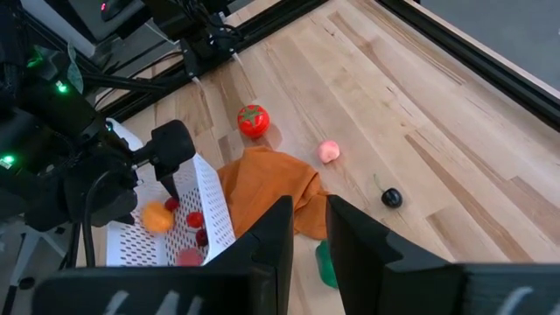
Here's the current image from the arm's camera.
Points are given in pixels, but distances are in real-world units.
> Distance from the spot at (158, 100) to the spot at (257, 88)?
~27.0 centimeters.
> Distance from the spot at (477, 246) to the spot at (297, 167)?
~23.5 centimeters.
> Distance from the spot at (307, 202) to the spot at (318, 301)?
~12.1 centimeters.
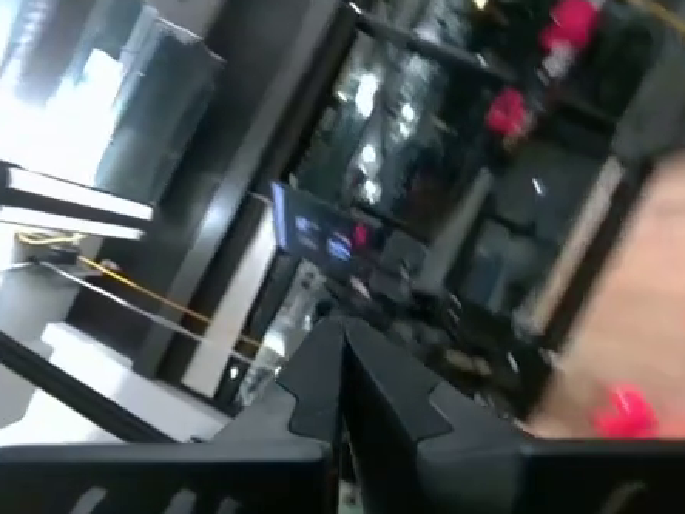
> Distance from the spot at (300, 84) to the spot at (604, 377)?
~307.7 centimeters.
> Distance from the spot at (466, 257) to the spot at (6, 309)?
~289.7 centimeters.
> Distance from the spot at (210, 402) to the spot at (263, 218)?
~136.6 centimeters.
